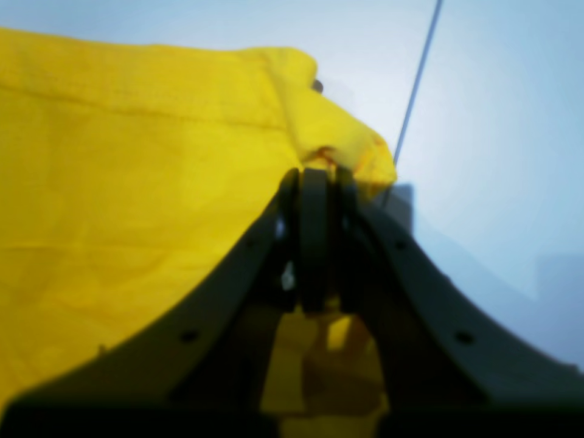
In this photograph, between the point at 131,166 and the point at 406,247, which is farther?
the point at 131,166

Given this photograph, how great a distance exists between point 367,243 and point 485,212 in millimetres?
52

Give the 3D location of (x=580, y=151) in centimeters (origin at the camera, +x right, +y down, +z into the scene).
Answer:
(9.3, -2.2, 9.8)

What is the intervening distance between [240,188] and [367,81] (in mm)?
58

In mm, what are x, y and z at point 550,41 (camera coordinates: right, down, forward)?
(82, -56, 97)

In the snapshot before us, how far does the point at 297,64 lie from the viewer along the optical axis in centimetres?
11.7

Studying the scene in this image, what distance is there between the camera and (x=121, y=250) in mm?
133

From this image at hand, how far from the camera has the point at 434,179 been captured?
0.362 ft

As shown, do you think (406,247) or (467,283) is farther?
(467,283)

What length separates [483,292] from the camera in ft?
0.365

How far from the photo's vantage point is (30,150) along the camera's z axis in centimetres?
13.9

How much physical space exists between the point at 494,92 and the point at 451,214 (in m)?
0.042

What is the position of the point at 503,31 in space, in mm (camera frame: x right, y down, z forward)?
(68, -60, 100)

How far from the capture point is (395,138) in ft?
0.367

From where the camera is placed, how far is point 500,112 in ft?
0.337

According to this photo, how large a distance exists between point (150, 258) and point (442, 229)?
107 millimetres

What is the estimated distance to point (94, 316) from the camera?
0.137m

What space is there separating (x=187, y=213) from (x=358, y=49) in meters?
0.084

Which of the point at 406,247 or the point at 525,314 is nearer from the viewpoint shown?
the point at 406,247

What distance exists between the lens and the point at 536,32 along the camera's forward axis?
98 mm

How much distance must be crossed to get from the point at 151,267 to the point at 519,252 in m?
0.132
